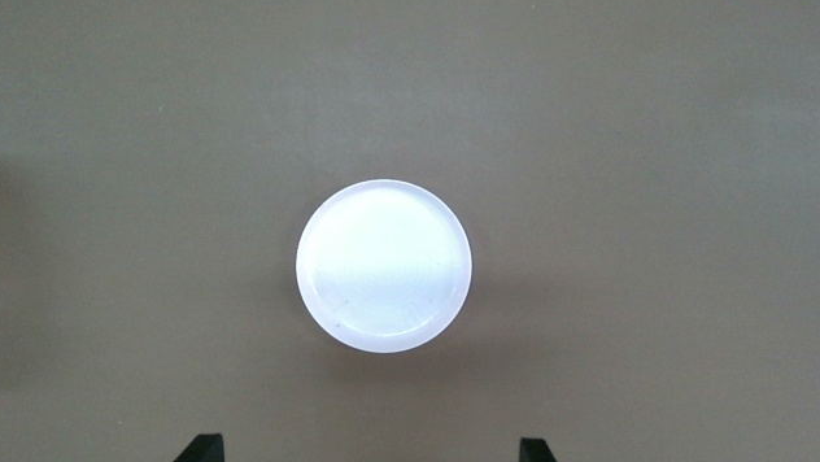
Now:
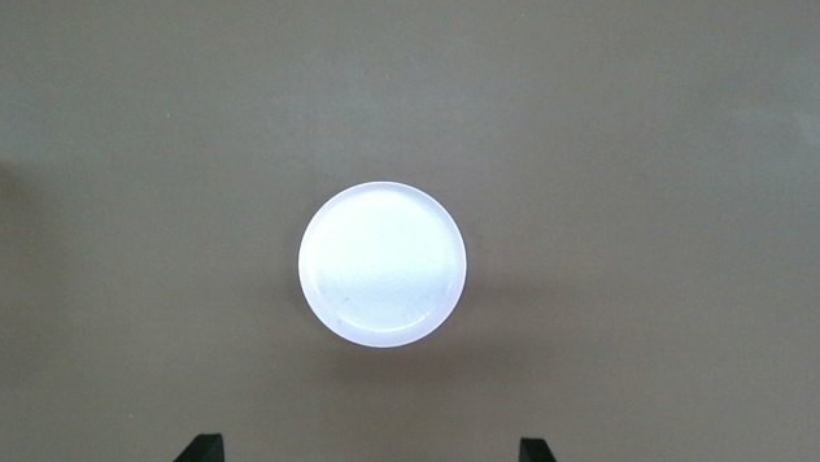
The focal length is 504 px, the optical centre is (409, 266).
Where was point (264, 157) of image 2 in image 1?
[261, 153]
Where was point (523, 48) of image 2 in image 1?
[532, 41]
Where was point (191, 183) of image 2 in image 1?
[185, 180]
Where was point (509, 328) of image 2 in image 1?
[515, 333]
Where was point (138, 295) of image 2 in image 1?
[129, 296]
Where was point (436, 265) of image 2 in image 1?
[440, 267]
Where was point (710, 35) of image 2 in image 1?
[728, 29]
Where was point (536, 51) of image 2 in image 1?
[546, 44]
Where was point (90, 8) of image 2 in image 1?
out of view
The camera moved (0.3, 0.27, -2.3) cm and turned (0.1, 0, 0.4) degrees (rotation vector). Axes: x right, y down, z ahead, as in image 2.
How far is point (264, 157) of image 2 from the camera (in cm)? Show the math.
In image 1: (261, 153)
Lens distortion: small
Without the rotation = (261, 153) rotated by (-0.1, 0, -0.4) degrees = (260, 155)
Shift in x = 260 − 264 = -4 px, too small to triangulate
Estimated depth ≈ 55.0 cm
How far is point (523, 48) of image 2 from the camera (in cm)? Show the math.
In image 1: (532, 41)
Lens distortion: small
Without the rotation = (532, 41) rotated by (-0.1, 0, -0.4) degrees = (530, 41)
Shift in x = 530 − 523 = 7 px, too small to triangulate
Estimated depth ≈ 54.2 cm
